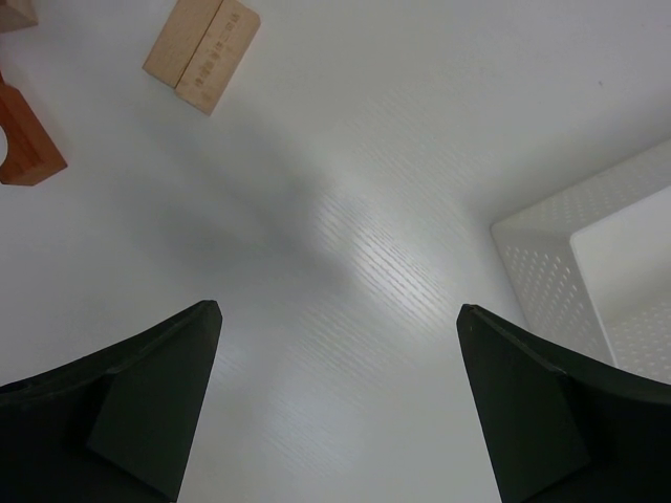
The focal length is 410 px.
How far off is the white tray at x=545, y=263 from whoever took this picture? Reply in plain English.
Relative to the camera, the white tray at x=545, y=263 sits at a depth of 10.3 inches.

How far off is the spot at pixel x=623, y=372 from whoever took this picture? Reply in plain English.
Relative to the camera, the spot at pixel x=623, y=372 sits at a depth of 3.4 inches.

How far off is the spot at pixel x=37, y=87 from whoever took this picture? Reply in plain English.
Relative to the camera, the spot at pixel x=37, y=87 sits at a depth of 10.9 inches.

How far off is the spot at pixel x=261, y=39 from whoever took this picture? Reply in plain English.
Relative to the camera, the spot at pixel x=261, y=39 sits at a depth of 11.3 inches.

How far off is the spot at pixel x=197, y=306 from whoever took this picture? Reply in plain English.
Relative to the camera, the spot at pixel x=197, y=306 sits at a depth of 5.5 inches.

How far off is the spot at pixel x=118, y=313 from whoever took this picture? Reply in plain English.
Relative to the camera, the spot at pixel x=118, y=313 sits at a depth of 11.8 inches.

